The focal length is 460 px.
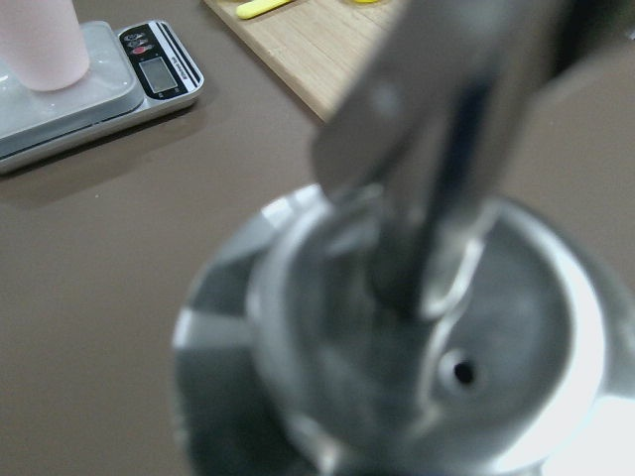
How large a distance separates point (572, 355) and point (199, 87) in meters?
0.342

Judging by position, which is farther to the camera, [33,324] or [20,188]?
[20,188]

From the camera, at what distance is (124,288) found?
0.981 feet

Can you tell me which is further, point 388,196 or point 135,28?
point 135,28

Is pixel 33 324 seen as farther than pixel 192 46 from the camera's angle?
No

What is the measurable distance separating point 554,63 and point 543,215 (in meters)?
0.220

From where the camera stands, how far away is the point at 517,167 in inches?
13.43

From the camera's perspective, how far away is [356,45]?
0.426 meters

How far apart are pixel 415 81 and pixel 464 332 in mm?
114

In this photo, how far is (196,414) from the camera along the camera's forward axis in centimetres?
17.2

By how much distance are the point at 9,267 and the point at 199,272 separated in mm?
136

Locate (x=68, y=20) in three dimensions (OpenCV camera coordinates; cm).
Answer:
(-19.1, -16.5, 34.9)

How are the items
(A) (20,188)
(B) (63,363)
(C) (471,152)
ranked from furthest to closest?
(A) (20,188)
(B) (63,363)
(C) (471,152)

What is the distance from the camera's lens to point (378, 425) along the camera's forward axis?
0.491ft

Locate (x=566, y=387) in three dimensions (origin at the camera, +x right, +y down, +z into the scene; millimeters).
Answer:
(91, 56, 169)

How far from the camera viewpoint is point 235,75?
1.440ft

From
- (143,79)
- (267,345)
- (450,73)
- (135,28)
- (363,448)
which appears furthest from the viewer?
(135,28)

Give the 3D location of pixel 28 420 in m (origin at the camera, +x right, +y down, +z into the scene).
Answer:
(-0.159, 0.101, 0.250)

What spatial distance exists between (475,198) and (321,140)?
0.065 metres

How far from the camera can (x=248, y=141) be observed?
1.244 ft

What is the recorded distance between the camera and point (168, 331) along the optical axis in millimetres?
278

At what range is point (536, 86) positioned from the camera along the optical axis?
0.314ft

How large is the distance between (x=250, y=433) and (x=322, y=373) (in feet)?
0.106
